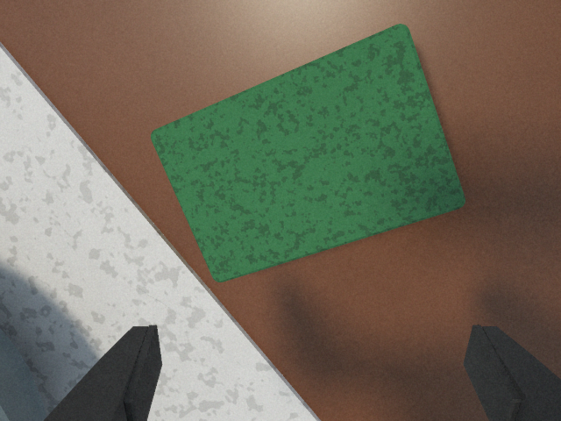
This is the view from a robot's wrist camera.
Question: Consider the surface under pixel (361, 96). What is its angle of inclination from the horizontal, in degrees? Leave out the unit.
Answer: 0

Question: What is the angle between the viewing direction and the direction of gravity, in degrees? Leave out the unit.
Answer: 20

